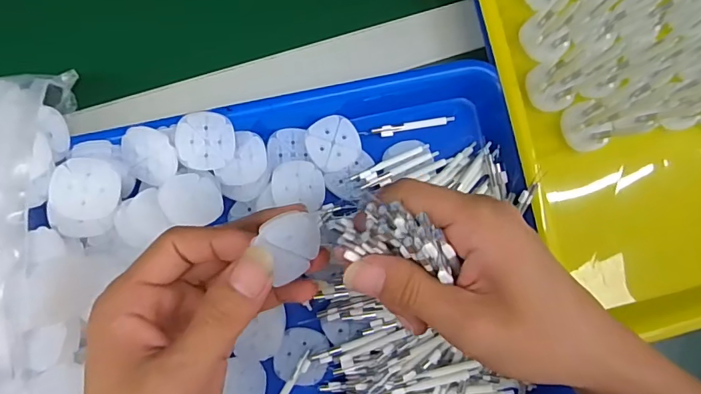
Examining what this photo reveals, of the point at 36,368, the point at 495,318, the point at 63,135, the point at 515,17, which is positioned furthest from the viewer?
the point at 515,17

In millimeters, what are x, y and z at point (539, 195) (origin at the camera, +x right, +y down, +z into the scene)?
(125, -1, 308)

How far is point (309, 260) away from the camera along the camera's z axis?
0.753ft

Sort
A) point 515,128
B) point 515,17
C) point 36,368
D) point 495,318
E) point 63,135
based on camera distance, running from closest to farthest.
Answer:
point 495,318 → point 36,368 → point 63,135 → point 515,128 → point 515,17

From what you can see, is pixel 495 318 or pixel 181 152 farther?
pixel 181 152

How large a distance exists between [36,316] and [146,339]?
0.099 m

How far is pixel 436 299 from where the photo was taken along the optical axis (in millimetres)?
198

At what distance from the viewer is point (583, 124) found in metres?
0.326

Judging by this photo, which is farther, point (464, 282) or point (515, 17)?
point (515, 17)

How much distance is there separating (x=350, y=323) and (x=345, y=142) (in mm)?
122

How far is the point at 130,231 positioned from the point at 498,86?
0.253 metres

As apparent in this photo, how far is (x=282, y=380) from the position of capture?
304mm

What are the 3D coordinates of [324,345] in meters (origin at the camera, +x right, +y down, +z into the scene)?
(-0.017, 0.100, 0.310)

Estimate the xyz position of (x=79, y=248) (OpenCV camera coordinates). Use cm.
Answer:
(-16.0, 3.0, 27.3)

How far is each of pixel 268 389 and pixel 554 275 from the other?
7.83 inches

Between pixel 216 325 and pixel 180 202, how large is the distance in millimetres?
113

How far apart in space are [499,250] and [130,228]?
0.676ft

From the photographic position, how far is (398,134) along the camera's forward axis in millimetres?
332

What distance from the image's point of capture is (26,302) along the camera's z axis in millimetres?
246

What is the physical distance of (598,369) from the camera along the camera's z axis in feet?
0.642

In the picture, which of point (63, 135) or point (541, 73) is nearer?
point (63, 135)

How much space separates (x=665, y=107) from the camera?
13.43 inches

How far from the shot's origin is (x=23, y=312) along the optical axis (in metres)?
0.246
